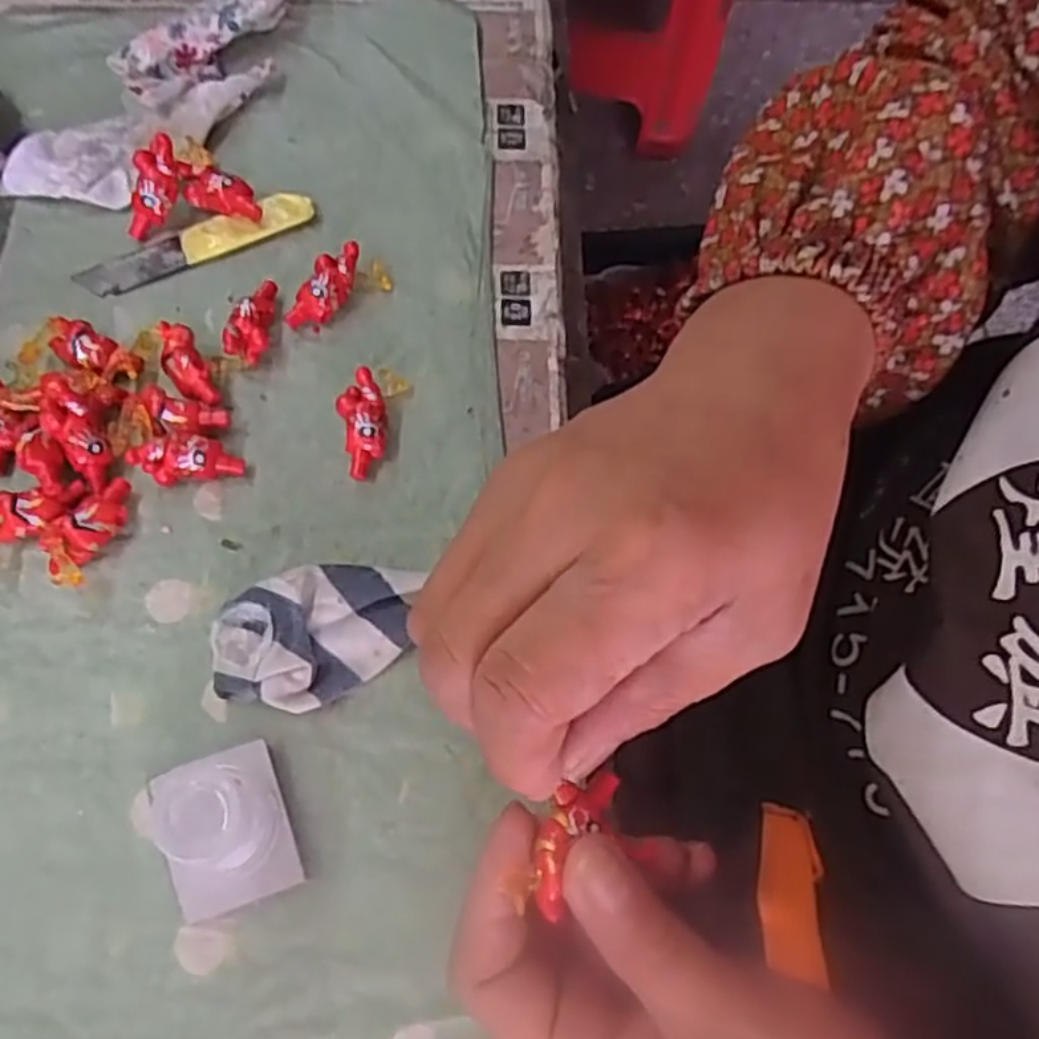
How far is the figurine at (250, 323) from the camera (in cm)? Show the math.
Endpoints: (264, 280), (245, 367)
Physical size ≈ 3.7 cm
Apparent size = √((264 - 245)² + (367 - 280)²) = 89 px
Focal length ≈ 840 px
Distance = focal length · physical size / apparent size = 840 · 3.7 / 89 = 34.9 cm
